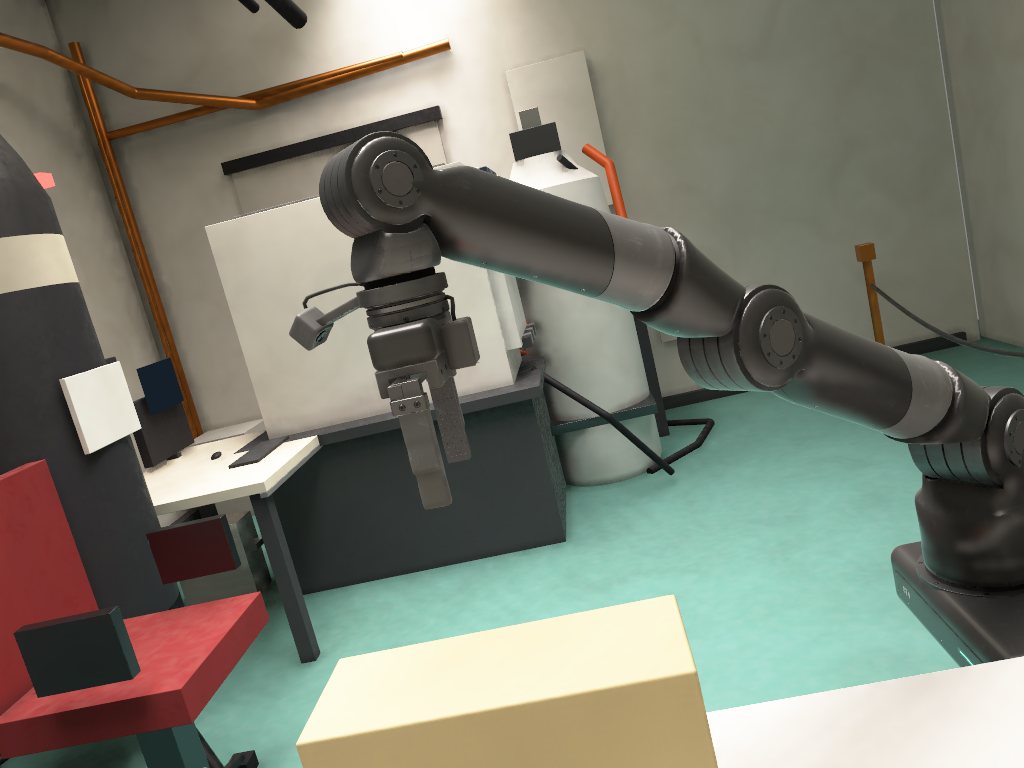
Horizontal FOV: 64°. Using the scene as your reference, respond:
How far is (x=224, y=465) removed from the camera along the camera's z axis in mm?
3456

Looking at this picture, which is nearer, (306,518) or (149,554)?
(149,554)

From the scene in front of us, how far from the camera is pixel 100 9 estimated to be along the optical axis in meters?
5.31

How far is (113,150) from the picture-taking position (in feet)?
17.79

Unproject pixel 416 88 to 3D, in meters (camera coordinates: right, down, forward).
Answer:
(-0.610, -1.887, 5.277)

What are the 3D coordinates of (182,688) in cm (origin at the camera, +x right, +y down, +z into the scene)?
(-74.6, 69.0, 187.2)

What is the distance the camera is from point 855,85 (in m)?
5.11

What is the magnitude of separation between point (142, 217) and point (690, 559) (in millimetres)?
4337

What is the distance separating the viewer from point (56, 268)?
2463 millimetres

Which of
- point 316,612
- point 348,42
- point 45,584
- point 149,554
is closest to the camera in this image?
point 45,584

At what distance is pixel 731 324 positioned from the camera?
76.6 cm

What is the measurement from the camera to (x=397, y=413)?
0.58m

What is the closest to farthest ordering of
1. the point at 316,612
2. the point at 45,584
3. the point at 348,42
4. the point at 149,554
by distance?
the point at 45,584, the point at 149,554, the point at 316,612, the point at 348,42

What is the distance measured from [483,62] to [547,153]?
141.7 centimetres

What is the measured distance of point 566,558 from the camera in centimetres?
351.1

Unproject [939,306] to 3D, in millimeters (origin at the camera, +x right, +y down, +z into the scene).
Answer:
(2758, -500, 5332)

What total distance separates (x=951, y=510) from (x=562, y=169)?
3.35m

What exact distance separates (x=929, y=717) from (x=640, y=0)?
5092 mm

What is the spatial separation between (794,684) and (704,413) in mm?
3038

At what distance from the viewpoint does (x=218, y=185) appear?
17.972 feet

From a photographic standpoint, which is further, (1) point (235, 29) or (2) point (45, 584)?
(1) point (235, 29)

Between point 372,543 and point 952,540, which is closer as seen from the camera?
point 952,540

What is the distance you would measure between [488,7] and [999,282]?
11.726ft
